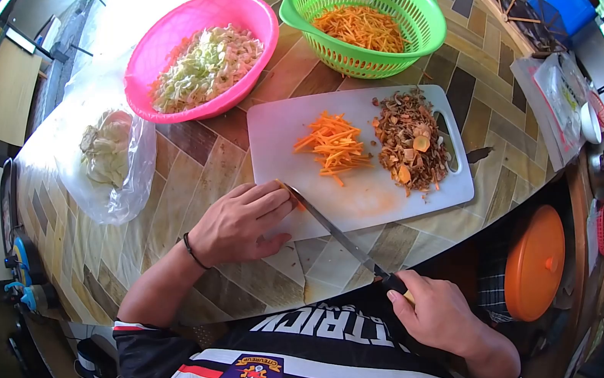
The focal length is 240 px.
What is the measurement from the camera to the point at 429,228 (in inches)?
12.19

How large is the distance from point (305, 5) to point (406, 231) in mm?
380

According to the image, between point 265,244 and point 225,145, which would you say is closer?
point 265,244

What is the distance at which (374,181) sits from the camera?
0.312 m

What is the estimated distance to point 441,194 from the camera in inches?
12.06

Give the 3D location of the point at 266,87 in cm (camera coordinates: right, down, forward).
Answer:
(-5.6, -16.0, 34.2)

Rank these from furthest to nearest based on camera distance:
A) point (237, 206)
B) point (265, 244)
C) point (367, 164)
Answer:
point (367, 164) > point (265, 244) > point (237, 206)

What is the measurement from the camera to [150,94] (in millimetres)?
291

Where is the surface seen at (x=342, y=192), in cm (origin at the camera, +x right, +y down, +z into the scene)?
(5.4, 0.4, 31.3)

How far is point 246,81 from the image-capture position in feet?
0.819

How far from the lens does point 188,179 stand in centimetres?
32.4

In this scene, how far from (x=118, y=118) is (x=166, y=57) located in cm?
13.9

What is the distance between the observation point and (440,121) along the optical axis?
13.04 inches

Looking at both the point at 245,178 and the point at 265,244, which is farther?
the point at 245,178

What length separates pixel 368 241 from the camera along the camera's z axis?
0.310 meters

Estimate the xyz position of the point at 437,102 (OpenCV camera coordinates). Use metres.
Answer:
(0.226, -0.142, 0.326)

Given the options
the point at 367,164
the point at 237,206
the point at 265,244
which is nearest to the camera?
the point at 237,206

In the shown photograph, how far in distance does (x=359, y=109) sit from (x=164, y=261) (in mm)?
342

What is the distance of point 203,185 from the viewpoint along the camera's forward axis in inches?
12.74

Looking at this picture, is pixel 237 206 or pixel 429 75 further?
pixel 429 75

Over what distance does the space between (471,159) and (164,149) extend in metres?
0.511

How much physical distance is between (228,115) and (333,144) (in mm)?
169

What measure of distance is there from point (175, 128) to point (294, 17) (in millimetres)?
252
